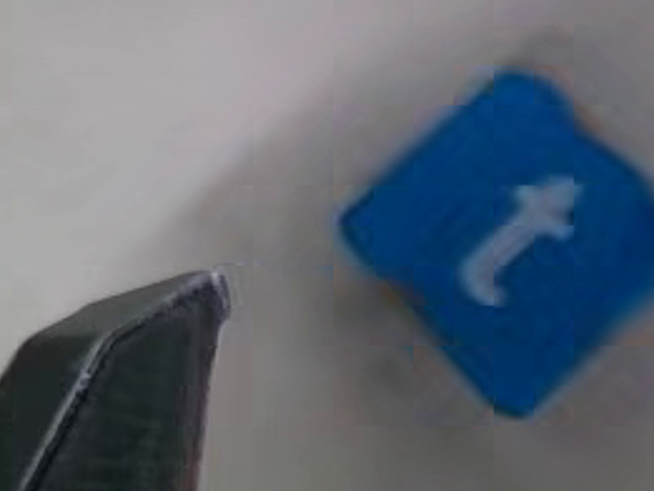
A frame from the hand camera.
Q1. From point column 296, row 21, how far is point column 367, row 474? In centimetres, please. Return JSON.
A1. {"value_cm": 5}

Q2. dist point column 93, row 409 to point column 156, row 179? In centimetres, please. Return JSON.
A2. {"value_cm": 5}

Q3. Nearer to camera: point column 372, row 118, or point column 93, row 409? Return JSON.
A3. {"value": "point column 93, row 409"}

Q4. Find out if point column 367, row 474 is farther than 30 cm from the camera
Return JSON.
A4. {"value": false}

Q5. What distance is point column 156, row 179 from the camera at? In centimetres, please. Return JSON.
A5. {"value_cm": 12}

